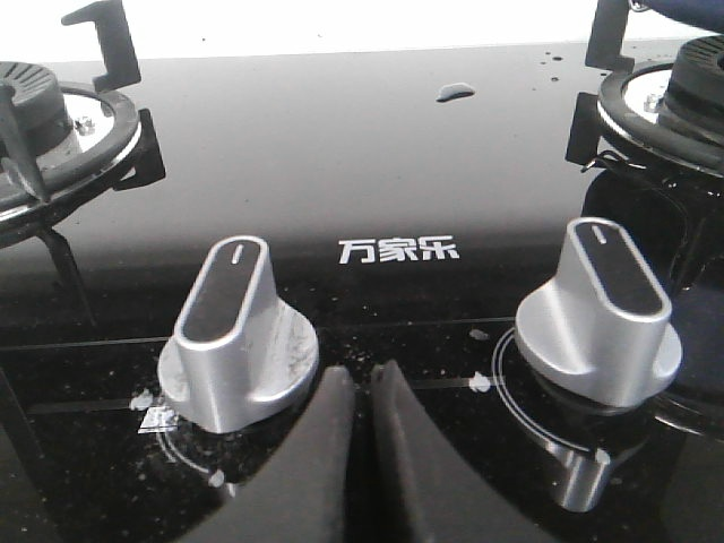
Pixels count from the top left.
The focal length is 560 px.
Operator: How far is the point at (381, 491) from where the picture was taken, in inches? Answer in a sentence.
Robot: The z-distance from the camera to the point at (381, 491) is 3 in.
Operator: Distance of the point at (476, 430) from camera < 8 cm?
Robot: No
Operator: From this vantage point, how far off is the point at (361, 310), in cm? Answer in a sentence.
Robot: Seen from the camera, the point at (361, 310) lies at a depth of 19 cm.
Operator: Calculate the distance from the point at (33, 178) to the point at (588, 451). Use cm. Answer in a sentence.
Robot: Measured point to point, the point at (33, 178) and the point at (588, 451) are 23 cm apart.
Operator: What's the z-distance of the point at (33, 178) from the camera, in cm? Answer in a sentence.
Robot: The point at (33, 178) sits 24 cm from the camera.
